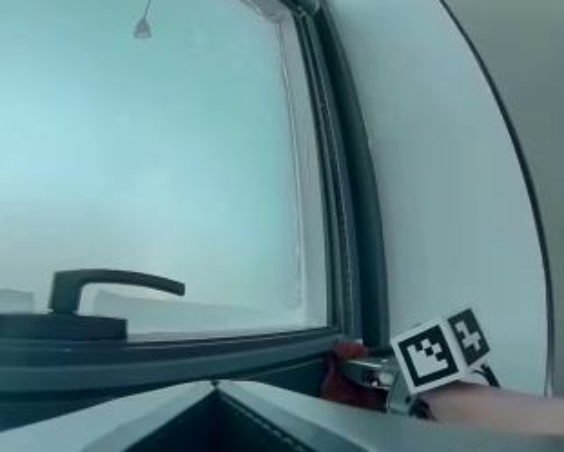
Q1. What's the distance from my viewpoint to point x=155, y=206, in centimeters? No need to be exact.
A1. 30 centimeters, roughly.

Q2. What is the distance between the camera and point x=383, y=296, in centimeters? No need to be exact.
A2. I'd say 47 centimeters.

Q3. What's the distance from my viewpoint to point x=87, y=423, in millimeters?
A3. It's roughly 55 millimeters from the lens.

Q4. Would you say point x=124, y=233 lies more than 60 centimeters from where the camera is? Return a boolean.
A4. false

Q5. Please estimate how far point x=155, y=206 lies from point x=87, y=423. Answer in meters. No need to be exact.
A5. Estimated: 0.27 meters.

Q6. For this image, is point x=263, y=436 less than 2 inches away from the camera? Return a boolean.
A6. false

